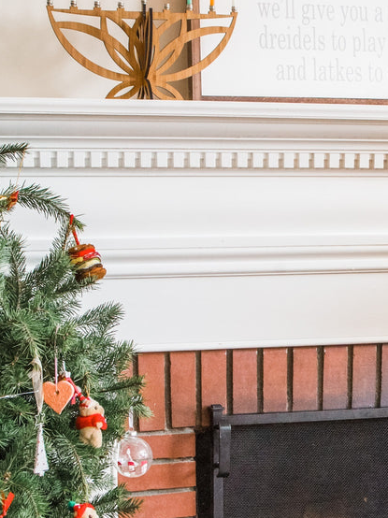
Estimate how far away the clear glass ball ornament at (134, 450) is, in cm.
109.5
